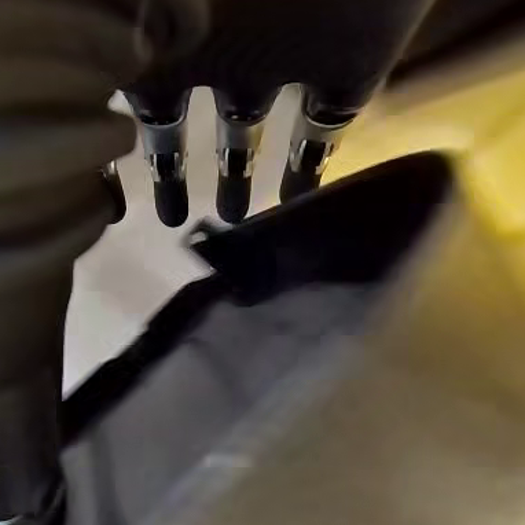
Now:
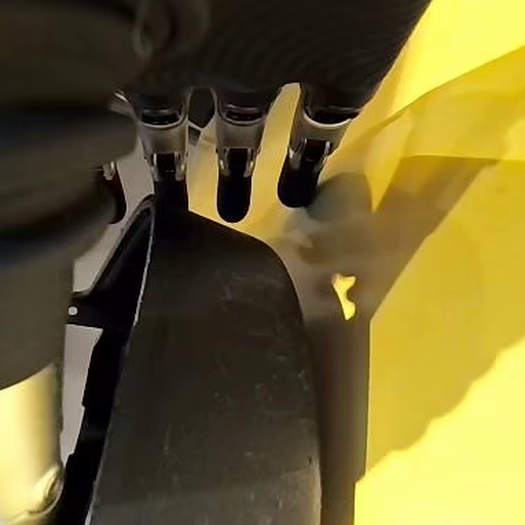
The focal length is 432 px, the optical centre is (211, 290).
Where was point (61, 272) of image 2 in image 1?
on the gripper
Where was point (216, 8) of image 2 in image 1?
on the gripper
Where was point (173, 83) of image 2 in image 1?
on the gripper
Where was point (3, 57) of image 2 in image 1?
on the gripper
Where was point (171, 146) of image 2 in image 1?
on the gripper
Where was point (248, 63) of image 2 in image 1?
on the gripper
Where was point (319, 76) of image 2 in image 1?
on the gripper
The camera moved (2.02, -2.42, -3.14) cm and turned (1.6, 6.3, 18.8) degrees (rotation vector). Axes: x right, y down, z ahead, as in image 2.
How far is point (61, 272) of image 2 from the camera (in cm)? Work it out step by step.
Same point in image 1: it moves with the camera, so can't triangulate
Depth: about 6.2 cm
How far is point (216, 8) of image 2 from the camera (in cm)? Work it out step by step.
Same point in image 1: it moves with the camera, so can't triangulate
Depth: about 6.3 cm
